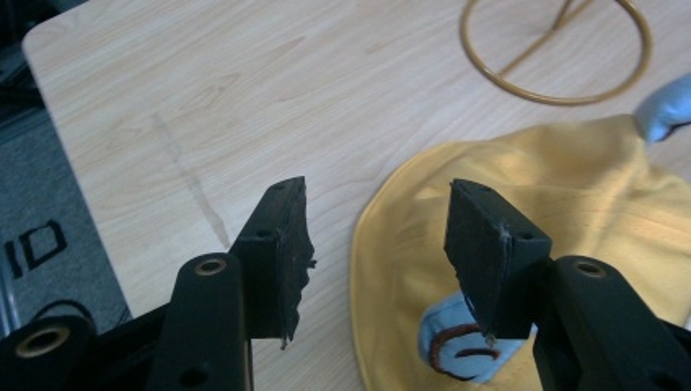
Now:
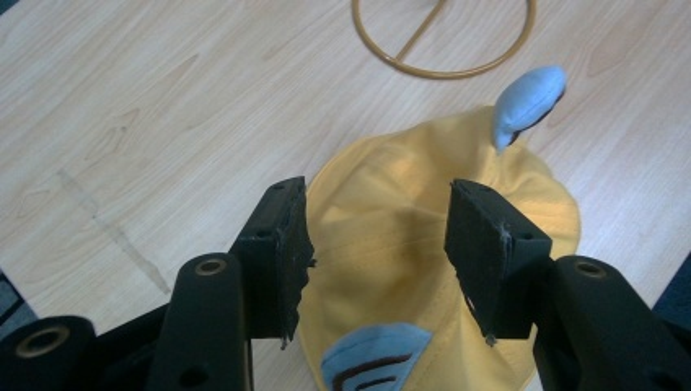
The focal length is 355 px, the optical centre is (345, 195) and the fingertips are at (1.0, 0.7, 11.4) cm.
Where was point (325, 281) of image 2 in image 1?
[410, 255]
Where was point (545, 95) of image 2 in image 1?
out of view
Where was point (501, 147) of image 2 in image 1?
[651, 141]
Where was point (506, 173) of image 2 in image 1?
[649, 171]
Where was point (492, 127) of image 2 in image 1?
[640, 122]
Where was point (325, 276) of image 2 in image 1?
[410, 251]
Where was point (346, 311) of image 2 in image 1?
[429, 291]
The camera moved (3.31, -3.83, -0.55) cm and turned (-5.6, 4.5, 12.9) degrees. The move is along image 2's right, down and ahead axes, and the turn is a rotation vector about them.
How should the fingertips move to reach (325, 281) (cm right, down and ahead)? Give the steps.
Same point in image 1: (410, 255)
Lens distortion: small
Without the rotation = (410, 255) rotated by (5.6, -4.5, -12.9) degrees = (389, 207)
Disparity in y = 207 - 281 = -74 px
Pixels from centre = 207 - 195 = 12 px
Depth = (focal length · move down - pixels from centre · move ahead) / disparity = (355 · (-3.83) - 12 · (-0.55)) / (-74) = (-1359.65 - (-6.6)) / (-74) = -1353.05 / (-74) = 18.3 cm
Right of the camera = (x - centre x) · depth / focal length = (325 - 345) · 18.3 / 355 = -1.0 cm
Down from the camera = (y - centre y) · depth / focal length = (281 - 195) · 18.3 / 355 = 4.4 cm
From the fingertips = (right, down, depth) - fingertips = (-1.0, 4.4, 18.3) - (1.0, 0.7, 11.4) = (-2.0, 3.7, 6.9) cm
Would the fingertips close on that exact spot? no
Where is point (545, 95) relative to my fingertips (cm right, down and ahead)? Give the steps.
Same point in image 1: out of view, so can't triangulate
Depth ≈ 13.1 cm
Right of the camera = (x - centre x) · depth / focal length = (545 - 345) · 13.1 / 355 = 7.4 cm
Down from the camera = (y - centre y) · depth / focal length = (95 - 195) · 13.1 / 355 = -3.7 cm
From the fingertips = (right, down, depth) - fingertips = (7.4, -3.7, 13.1) - (1.0, 0.7, 11.4) = (6.4, -4.4, 1.7) cm
Would the fingertips close on that exact spot? no
